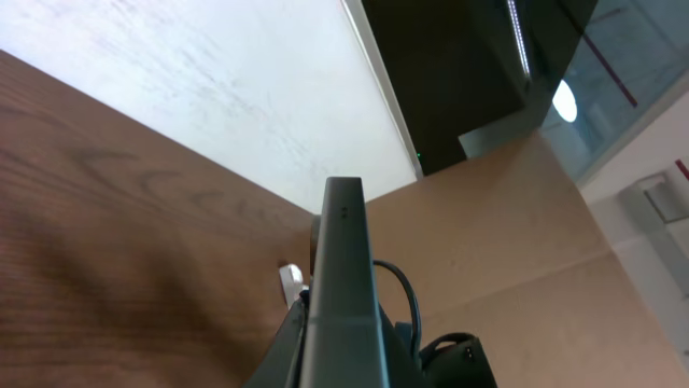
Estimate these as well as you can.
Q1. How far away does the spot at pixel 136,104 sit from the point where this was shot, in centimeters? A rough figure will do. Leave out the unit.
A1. 51

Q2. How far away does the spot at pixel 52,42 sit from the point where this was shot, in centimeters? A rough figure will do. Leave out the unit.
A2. 39

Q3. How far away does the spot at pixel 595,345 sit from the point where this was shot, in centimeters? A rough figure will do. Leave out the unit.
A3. 89

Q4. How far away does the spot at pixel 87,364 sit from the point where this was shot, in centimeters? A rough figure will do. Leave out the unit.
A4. 34

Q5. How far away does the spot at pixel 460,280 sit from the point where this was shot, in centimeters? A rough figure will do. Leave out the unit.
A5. 106

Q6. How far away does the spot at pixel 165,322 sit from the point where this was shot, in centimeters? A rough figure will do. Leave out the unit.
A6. 44

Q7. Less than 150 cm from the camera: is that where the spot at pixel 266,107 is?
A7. yes

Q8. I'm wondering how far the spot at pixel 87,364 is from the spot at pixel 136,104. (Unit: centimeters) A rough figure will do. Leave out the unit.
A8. 35

